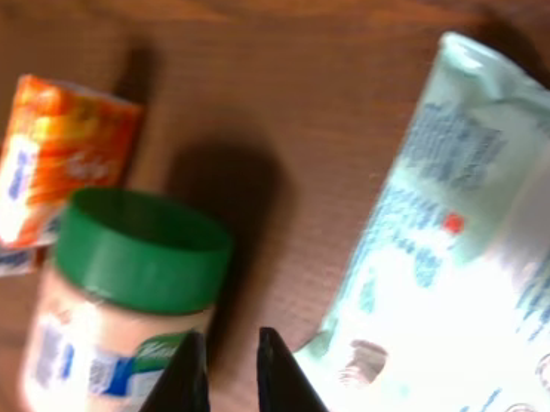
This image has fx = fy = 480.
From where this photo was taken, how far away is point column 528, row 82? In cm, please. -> ~13.6 cm
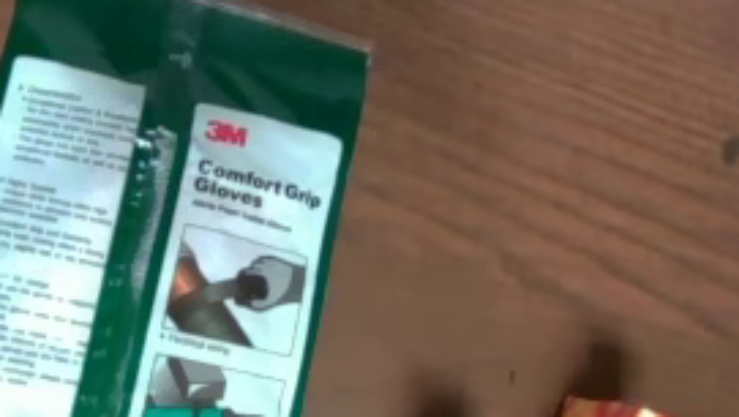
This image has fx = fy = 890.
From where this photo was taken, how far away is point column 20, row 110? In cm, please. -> ~31.1 cm
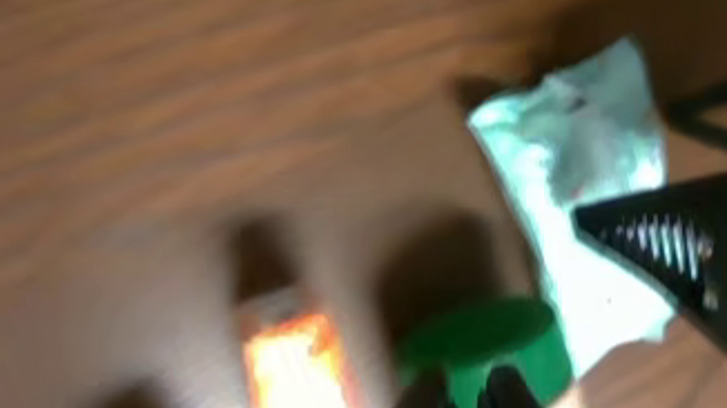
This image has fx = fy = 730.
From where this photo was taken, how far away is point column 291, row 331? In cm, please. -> ~24.4 cm
